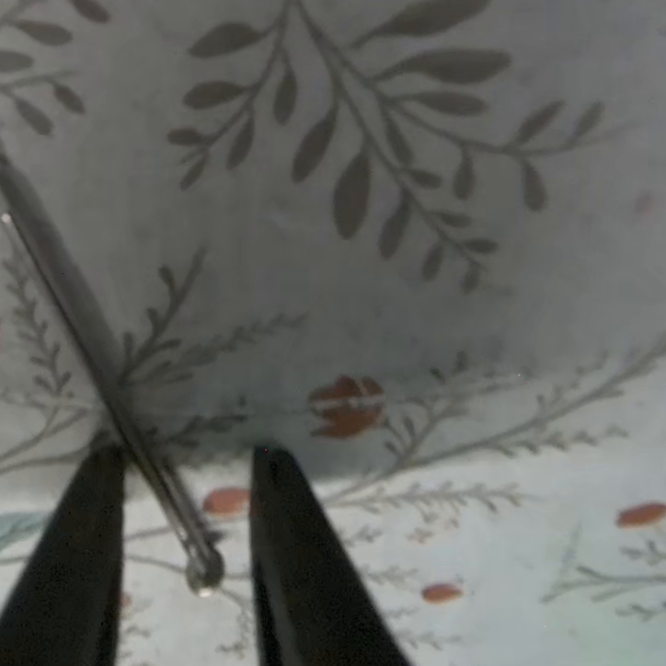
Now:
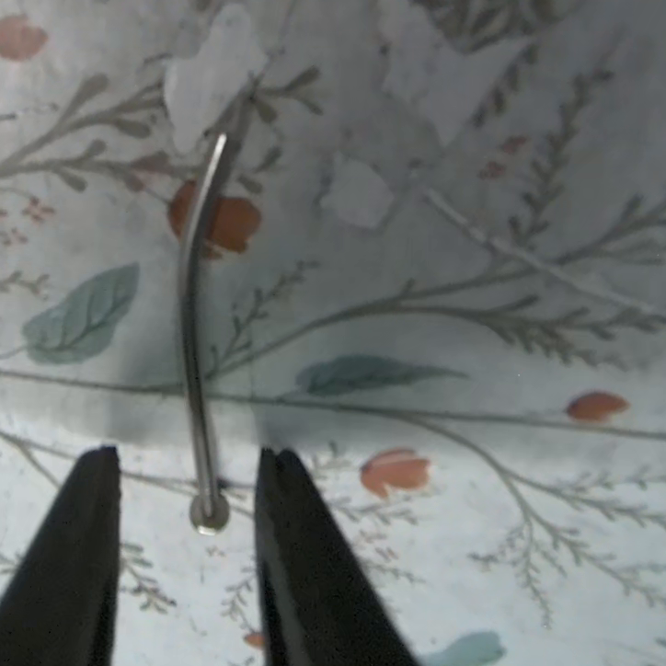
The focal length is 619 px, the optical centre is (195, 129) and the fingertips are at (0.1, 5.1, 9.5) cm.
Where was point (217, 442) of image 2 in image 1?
out of view
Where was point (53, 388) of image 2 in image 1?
out of view
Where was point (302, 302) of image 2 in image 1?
out of view
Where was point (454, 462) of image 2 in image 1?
[142, 577]
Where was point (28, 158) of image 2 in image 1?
out of view
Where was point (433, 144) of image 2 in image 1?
out of view
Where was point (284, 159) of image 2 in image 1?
out of view
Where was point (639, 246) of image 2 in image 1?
[160, 368]
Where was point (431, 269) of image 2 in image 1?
[0, 434]
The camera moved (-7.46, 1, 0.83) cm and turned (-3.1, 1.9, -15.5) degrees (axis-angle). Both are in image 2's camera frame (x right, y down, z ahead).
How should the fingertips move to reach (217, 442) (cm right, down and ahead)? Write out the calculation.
Same point in image 1: out of view, so can't triangulate
Estimated depth ≈ 10.4 cm
Right of the camera ≈ 0.4 cm
Down from the camera ≈ 4.9 cm
From the fingertips = (right, down, depth) - fingertips = (0.4, 4.9, 10.4) - (0.1, 5.1, 9.5) = (0.3, -0.2, 0.9) cm
Between the fingers? maybe
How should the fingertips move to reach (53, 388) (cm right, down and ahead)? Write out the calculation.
Same point in image 1: out of view, so can't triangulate
Estimated depth ≈ 9.9 cm
Right of the camera ≈ -2.3 cm
Down from the camera ≈ 3.9 cm
From the fingertips = (right, down, depth) - fingertips = (-2.3, 3.9, 9.9) - (0.1, 5.1, 9.5) = (-2.4, -1.2, 0.4) cm
Between the fingers? maybe
